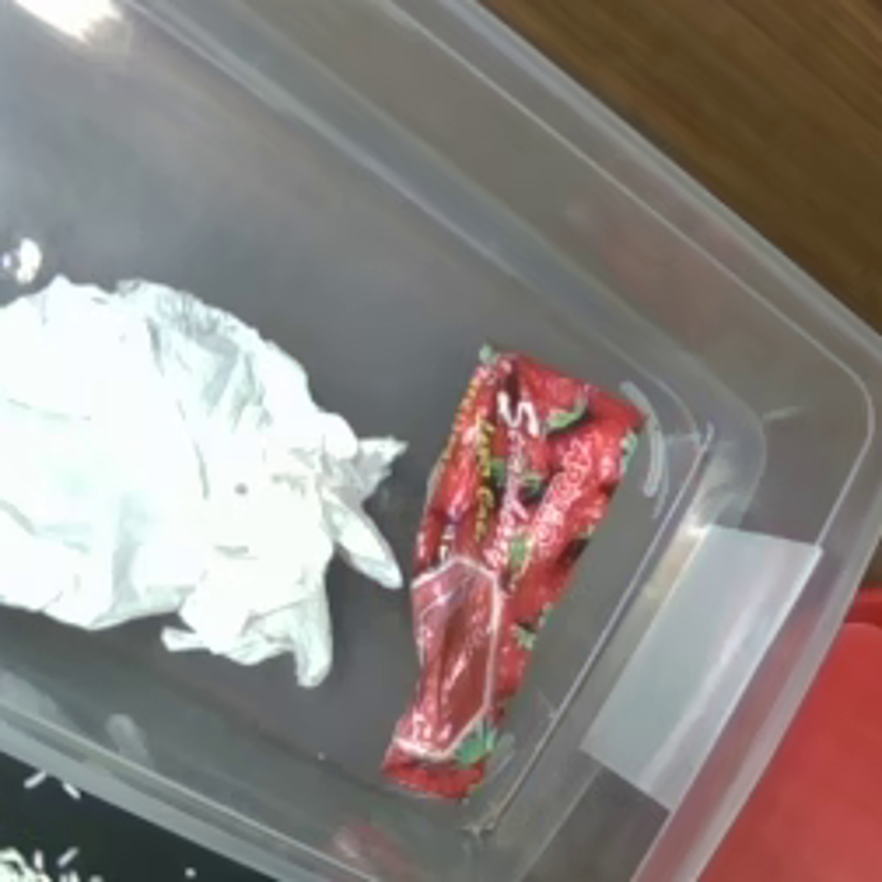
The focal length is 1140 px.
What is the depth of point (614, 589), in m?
0.380
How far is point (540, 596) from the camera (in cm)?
34.9
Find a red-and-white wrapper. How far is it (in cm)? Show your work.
Location: (491, 561)
Edge pixels: (404, 786), (568, 377)
Span in pixels = sqrt((568 - 404)^2 + (786 - 377)^2) = 441 px
Real span ≈ 13.7 cm
Depth = focal length * real span / span in pixels = 1140 * 13.7 / 441 = 35.4 cm
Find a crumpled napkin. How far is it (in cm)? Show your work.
Location: (124, 474)
Edge pixels: (77, 624), (164, 285)
Span in pixels = sqrt((164 - 77)^2 + (624 - 285)^2) = 350 px
Real span ≈ 9.6 cm
Depth = focal length * real span / span in pixels = 1140 * 9.6 / 350 = 31.3 cm
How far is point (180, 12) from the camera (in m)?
0.324
